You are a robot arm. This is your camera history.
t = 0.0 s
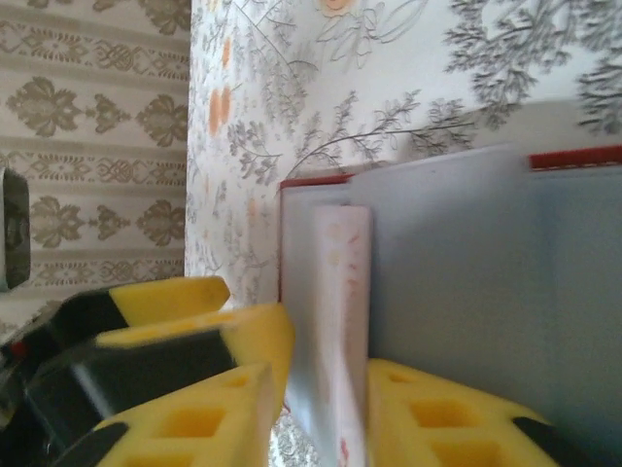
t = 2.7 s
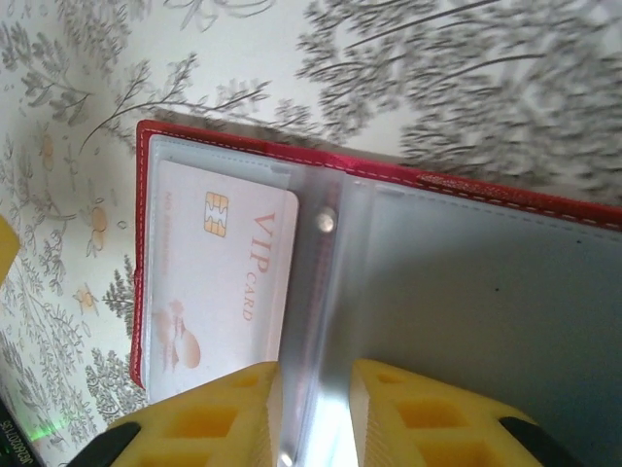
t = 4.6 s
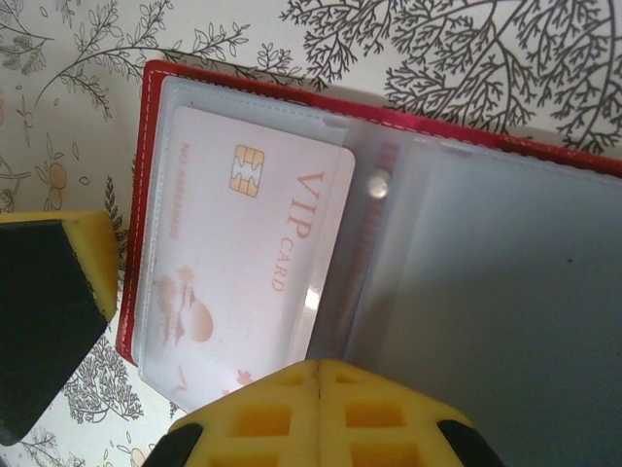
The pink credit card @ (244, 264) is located four centimetres from the end effector's fingertips.
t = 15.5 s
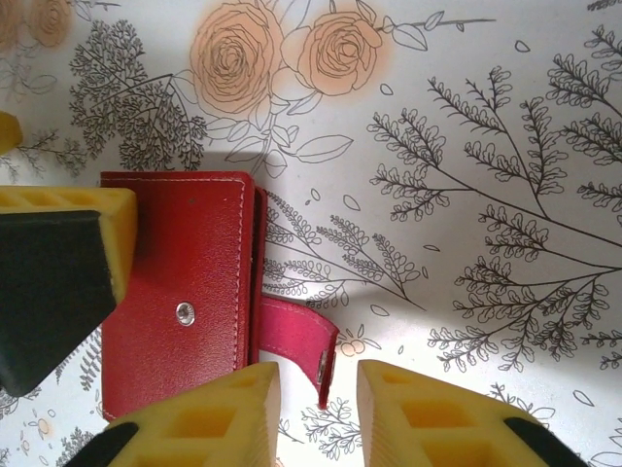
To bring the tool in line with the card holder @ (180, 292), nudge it left.
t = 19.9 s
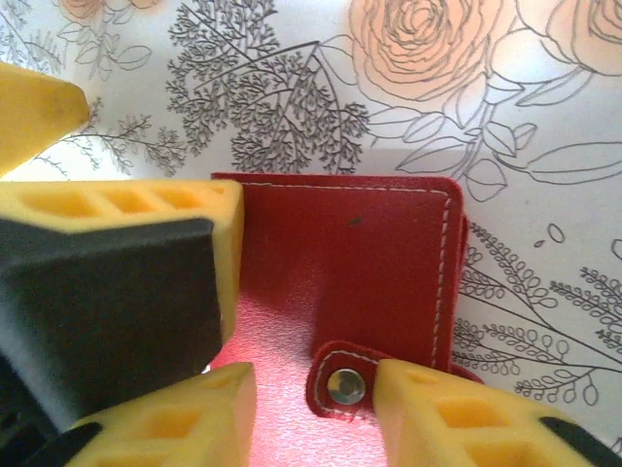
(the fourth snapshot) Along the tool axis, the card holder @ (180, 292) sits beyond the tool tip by five centimetres.
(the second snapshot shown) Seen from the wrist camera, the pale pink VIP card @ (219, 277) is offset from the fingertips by three centimetres left.
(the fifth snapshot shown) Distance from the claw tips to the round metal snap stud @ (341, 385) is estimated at one centimetre.
